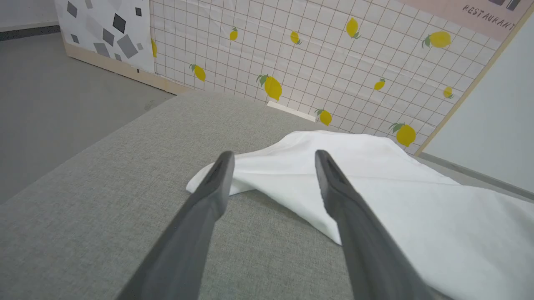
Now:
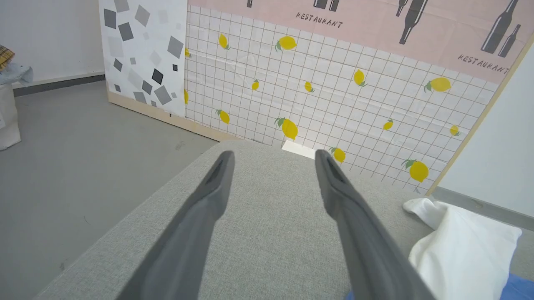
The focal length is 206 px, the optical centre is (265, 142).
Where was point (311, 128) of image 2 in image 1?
[296, 87]
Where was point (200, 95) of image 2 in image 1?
[171, 47]
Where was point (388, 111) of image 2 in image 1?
[381, 69]
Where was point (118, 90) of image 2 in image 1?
[76, 41]
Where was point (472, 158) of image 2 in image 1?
[459, 124]
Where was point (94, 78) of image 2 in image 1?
[50, 29]
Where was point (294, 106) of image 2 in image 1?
[278, 61]
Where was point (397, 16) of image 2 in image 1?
out of view
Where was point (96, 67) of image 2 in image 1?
[51, 16]
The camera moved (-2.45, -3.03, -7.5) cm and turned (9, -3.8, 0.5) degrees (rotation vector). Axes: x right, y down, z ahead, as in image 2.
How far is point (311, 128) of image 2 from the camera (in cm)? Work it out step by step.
Same point in image 1: (296, 87)
Lens distortion: small
With the camera's turn undone = (296, 87) rotated by (-9, 3.8, -0.5) degrees = (309, 120)
Parallax in y = 120 - 128 = -8 px, too small to triangulate
Depth by eye ~ 95.6 cm
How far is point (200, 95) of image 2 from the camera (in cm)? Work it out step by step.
Same point in image 1: (171, 47)
Lens distortion: small
With the camera's turn undone = (171, 47) rotated by (-9, 3.8, -0.5) degrees = (191, 86)
Parallax in x = 191 - 200 = -9 px, too small to triangulate
Depth by eye ~ 106.4 cm
